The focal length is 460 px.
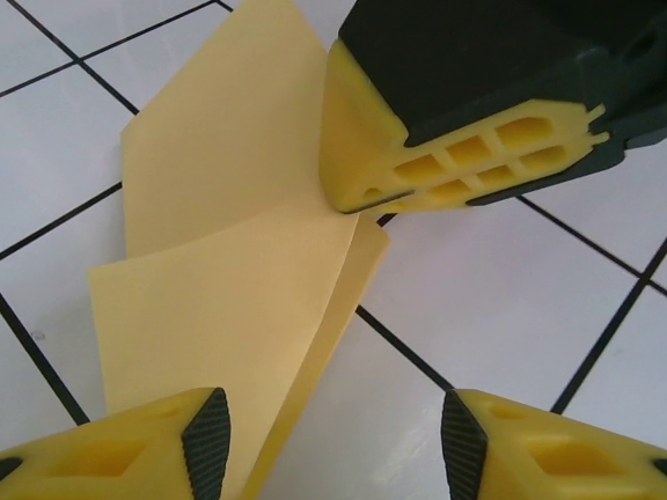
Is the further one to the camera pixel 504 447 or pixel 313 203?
pixel 313 203

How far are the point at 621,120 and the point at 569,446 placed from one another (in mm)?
65

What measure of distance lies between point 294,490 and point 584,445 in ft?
0.346

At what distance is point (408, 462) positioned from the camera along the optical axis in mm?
155

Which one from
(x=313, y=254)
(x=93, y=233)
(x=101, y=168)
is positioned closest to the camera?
(x=313, y=254)

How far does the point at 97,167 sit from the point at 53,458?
0.606ft

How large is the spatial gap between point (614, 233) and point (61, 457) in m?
0.228

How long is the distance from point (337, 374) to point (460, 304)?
59 millimetres

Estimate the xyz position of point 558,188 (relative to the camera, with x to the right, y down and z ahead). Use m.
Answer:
(0.112, -0.031, 0.226)

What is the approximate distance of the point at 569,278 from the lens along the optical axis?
19.8cm

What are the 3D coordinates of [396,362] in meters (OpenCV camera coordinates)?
(0.024, 0.043, 0.174)

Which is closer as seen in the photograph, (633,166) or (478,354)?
(478,354)

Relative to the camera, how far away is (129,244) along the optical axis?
0.187 metres

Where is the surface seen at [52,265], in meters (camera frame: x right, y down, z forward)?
(-0.117, 0.007, 0.188)

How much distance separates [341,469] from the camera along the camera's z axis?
15.3cm

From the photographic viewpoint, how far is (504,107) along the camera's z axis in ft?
0.278

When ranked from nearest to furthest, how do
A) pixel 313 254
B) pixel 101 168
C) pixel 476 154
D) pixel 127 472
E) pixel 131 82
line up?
1. pixel 127 472
2. pixel 476 154
3. pixel 313 254
4. pixel 101 168
5. pixel 131 82

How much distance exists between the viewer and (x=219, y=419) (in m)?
0.091

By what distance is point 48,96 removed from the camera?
24.4cm

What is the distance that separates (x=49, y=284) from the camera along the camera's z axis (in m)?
0.184

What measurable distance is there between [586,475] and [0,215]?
0.234m

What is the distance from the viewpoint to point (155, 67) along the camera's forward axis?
0.860 ft

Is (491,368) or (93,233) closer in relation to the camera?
(491,368)
